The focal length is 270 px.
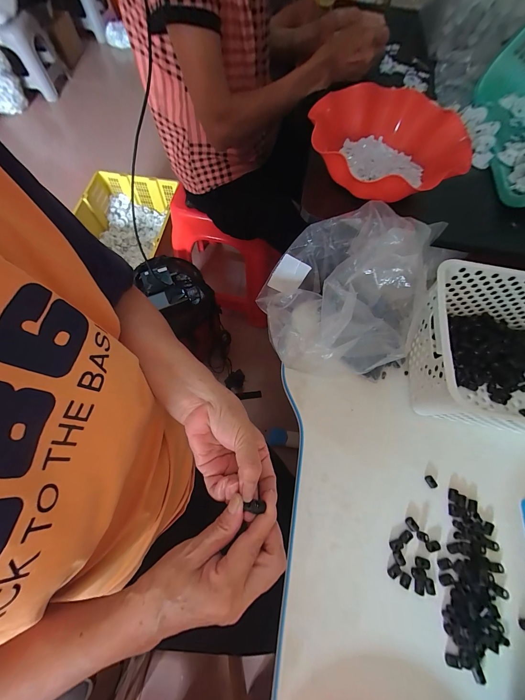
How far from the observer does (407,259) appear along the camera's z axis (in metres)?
0.28

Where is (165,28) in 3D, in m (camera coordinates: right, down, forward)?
(-0.170, -0.563, 0.481)

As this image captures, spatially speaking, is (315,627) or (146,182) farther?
(146,182)

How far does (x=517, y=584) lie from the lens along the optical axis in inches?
13.28

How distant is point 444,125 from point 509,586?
0.67m

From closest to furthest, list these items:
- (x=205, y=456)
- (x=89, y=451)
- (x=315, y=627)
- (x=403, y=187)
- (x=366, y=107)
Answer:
(x=89, y=451) < (x=205, y=456) < (x=315, y=627) < (x=403, y=187) < (x=366, y=107)

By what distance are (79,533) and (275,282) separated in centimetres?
39.1

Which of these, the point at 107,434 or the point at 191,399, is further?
the point at 191,399

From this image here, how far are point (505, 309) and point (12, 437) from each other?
0.63 meters

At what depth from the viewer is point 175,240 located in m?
0.88

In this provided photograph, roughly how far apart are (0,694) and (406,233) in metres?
0.53

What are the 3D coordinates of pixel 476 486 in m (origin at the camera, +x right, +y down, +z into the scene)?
(0.290, 0.185, 0.372)

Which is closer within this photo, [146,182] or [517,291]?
[517,291]

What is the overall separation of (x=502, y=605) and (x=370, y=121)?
28.68 inches

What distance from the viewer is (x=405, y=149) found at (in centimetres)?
50.0

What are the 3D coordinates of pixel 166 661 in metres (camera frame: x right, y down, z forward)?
(-0.269, 0.869, 0.768)

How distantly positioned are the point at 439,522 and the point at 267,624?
0.909 feet

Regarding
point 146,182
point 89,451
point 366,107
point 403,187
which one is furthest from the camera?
point 146,182

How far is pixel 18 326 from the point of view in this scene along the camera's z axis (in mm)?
176

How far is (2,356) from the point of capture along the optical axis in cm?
16.7

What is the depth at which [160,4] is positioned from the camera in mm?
448

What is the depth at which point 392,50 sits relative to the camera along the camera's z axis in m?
0.73

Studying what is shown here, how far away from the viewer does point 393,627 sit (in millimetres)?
309
